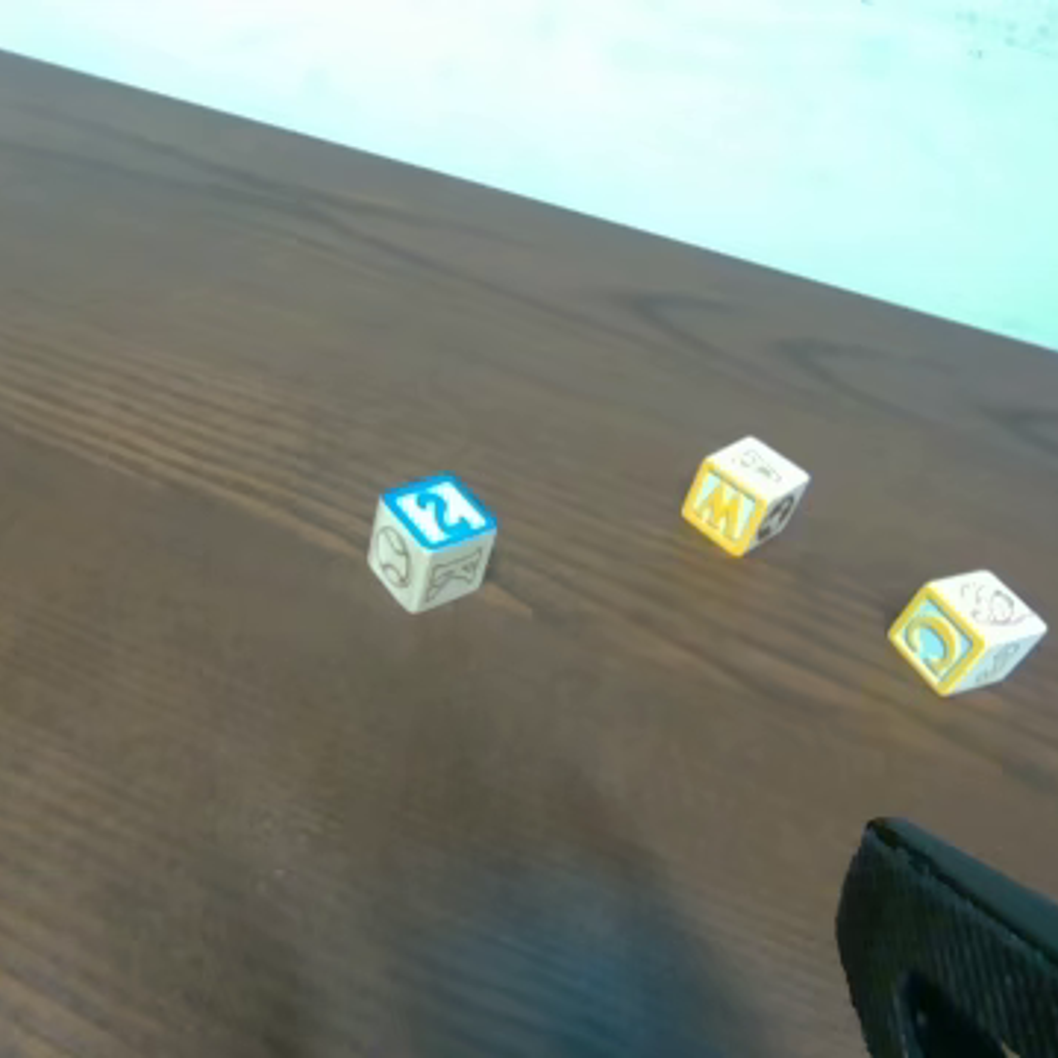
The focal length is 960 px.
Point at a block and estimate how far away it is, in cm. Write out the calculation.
Position in the image: (968, 630)
Endpoints: (922, 675), (1009, 587)
Apparent size = √((1009 - 922)² + (675 - 587)²) = 124 px
Real size ≈ 4.1 cm
Depth = focal length · real size / apparent size = 960 · 4.1 / 124 = 31.7 cm
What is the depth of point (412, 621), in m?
0.315
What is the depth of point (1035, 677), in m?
0.344
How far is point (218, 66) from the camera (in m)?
0.623
